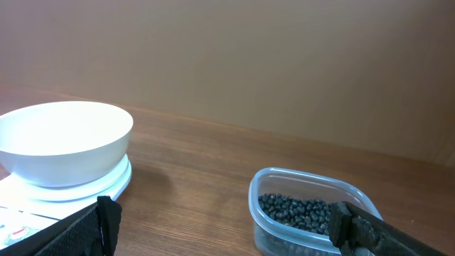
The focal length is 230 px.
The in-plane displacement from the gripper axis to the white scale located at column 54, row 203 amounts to 9 in to the left and 5 in down.
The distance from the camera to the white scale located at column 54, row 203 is 11 in.
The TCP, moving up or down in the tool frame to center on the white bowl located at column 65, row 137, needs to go 4 in down.
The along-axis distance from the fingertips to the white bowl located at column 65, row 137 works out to 10 in.
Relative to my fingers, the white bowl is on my left.
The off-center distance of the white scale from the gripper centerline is 9 in to the left.
